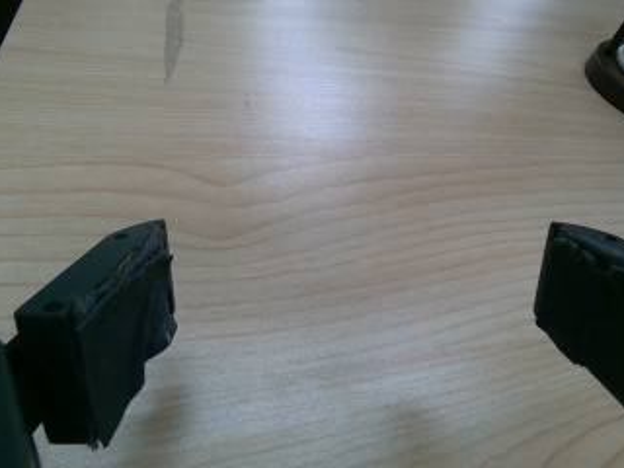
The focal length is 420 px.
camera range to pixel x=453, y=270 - 0.149 m
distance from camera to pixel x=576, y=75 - 0.271 m
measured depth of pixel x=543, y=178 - 0.193 m
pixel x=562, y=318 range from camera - 0.089 m
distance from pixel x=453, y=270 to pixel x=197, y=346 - 0.089 m
